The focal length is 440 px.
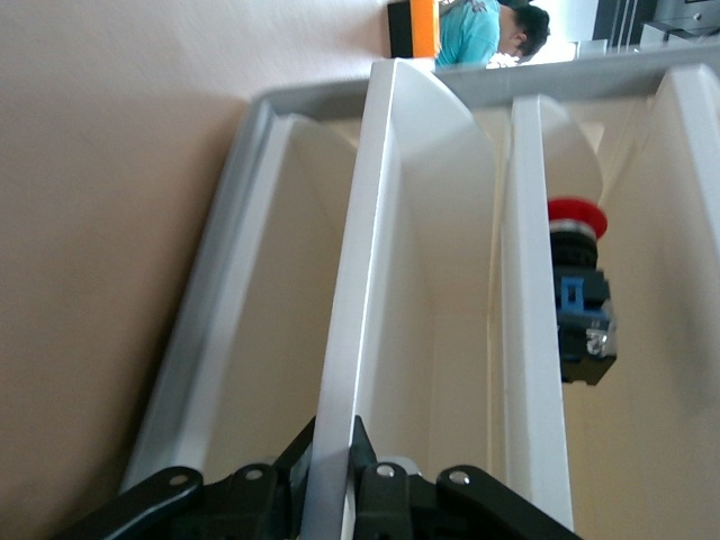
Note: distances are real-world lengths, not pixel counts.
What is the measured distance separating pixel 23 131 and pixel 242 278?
10.0cm

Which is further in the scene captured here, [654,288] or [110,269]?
[654,288]

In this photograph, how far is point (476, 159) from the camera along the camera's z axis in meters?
0.23

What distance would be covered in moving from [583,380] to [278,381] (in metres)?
0.15

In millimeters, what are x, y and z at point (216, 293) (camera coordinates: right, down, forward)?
(-66, 8, 197)

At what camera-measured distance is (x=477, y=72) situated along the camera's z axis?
0.22m

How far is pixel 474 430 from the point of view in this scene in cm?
31.2

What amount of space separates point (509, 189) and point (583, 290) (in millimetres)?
58

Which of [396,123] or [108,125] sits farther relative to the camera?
[396,123]

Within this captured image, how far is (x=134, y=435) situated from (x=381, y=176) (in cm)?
14.3

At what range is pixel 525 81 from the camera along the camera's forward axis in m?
0.22

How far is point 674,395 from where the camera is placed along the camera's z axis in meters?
0.18

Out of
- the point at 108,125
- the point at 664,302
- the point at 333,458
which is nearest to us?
the point at 333,458

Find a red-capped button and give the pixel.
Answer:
[579,295]

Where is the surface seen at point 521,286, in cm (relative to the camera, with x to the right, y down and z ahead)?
(6.2, 0.5, 17.2)

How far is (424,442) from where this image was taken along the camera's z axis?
30.1cm

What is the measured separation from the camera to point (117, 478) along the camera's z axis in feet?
0.54

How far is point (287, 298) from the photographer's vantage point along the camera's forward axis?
0.803ft
